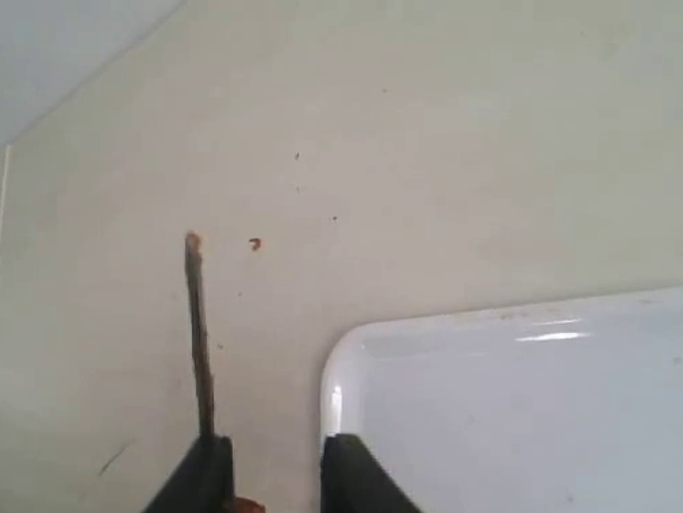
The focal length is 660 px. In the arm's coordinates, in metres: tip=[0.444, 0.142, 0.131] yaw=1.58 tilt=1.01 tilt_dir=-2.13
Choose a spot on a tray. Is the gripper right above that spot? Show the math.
Tray: at (517, 448)
Spot straight below the gripper: (656, 446)
Gap right in the picture ≈ -0.048 m
Gap up in the picture ≈ -0.006 m
Picture right, in the arm's axes = (cos(yaw), sin(yaw)) = (cos(1.58), sin(1.58)) = (-0.009, 1.000)
Picture up, in the arm's axes = (-sin(yaw), cos(yaw)) = (-1.000, -0.009)
Move = gap right × picture right + gap up × picture up = -0.048 × (-0.009, 1.000) + (-0.006) × (-1.000, -0.009) = (0.006, -0.048) m
New position = tip + move = (0.444, 0.142) + (0.006, -0.048) = (0.450, 0.094) m
Length of the move = √(0.006² + (-0.048)²) = 0.048 m
Lined up (within 0.02 m)? 0.048 ≥ 0.02, so no
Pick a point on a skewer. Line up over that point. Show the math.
Skewer: at (202, 352)
Spot straight below the gripper: (656, 446)
Gap right in the picture ≈ -0.275 m
Gap up in the picture ≈ 0.034 m
Picture right, in the arm's axes = (cos(yaw), sin(yaw)) = (cos(1.58), sin(1.58)) = (-0.009, 1.000)
Picture up, in the arm's axes = (-sin(yaw), cos(yaw)) = (-1.000, -0.009)
Move = gap right × picture right + gap up × picture up = -0.275 × (-0.009, 1.000) + 0.034 × (-1.000, -0.009) = (-0.032, -0.275) m
New position = tip + move = (0.444, 0.142) + (-0.032, -0.275) = (0.412, -0.133) m
Length of the move = √((-0.032)² + (-0.275)²) = 0.277 m
Lined up already (within 0.02 m)? 0.277 ≥ 0.02, so no
